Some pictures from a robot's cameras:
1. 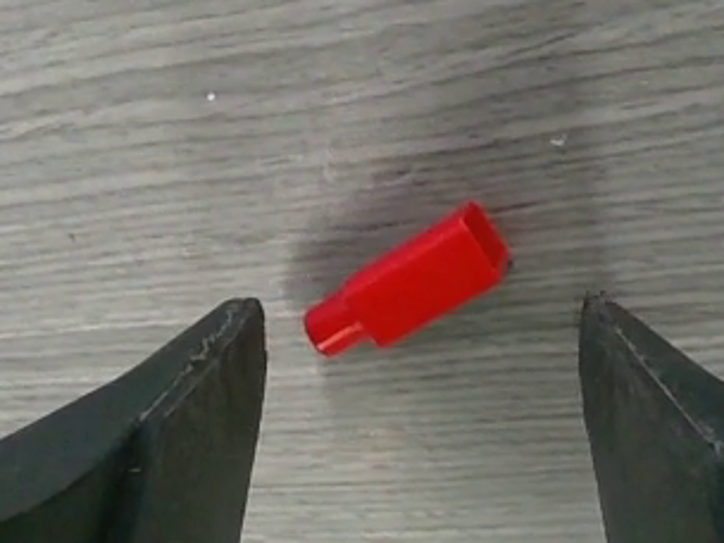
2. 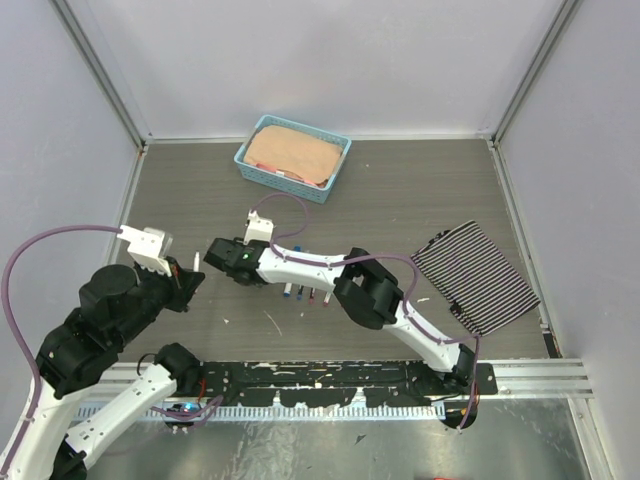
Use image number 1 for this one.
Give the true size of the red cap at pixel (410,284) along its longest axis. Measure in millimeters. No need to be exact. ~35 mm
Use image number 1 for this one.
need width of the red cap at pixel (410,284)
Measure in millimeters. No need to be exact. ~12 mm
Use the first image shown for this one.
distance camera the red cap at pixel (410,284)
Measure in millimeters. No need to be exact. ~143 mm
